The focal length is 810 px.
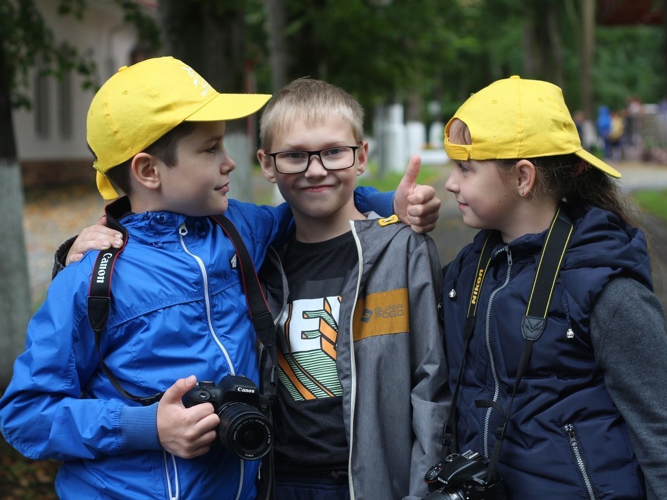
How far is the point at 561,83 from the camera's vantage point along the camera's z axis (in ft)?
103

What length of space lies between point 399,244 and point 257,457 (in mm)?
753

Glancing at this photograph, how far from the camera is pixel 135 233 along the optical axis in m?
2.30

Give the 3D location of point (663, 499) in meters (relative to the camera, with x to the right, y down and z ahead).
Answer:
(0.80, 0.61, 1.97)

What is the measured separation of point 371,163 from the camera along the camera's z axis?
28321mm

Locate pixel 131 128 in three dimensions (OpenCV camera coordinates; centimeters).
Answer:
(-57, -34, 229)

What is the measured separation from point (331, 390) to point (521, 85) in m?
1.03

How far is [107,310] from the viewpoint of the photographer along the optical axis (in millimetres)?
2104

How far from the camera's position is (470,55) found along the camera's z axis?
4255 centimetres

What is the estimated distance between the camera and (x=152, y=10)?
1996 centimetres

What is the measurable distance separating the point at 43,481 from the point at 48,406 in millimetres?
3224

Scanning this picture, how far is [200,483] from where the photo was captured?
2172 millimetres

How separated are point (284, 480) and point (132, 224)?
2.92ft

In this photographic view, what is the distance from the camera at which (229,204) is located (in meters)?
2.63

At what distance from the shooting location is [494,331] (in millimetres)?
2161

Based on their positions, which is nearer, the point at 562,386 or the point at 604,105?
the point at 562,386

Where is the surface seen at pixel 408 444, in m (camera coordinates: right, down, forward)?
(0.22, 0.56, 2.34)

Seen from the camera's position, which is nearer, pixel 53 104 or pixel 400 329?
pixel 400 329

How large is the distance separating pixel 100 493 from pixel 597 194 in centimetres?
160

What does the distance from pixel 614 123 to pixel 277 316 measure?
30.4m

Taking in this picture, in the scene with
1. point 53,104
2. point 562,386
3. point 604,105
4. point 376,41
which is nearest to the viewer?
point 562,386

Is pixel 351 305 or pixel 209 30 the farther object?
pixel 209 30

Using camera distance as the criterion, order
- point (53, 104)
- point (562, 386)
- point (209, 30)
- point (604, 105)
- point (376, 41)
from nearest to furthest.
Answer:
point (562, 386)
point (209, 30)
point (376, 41)
point (53, 104)
point (604, 105)
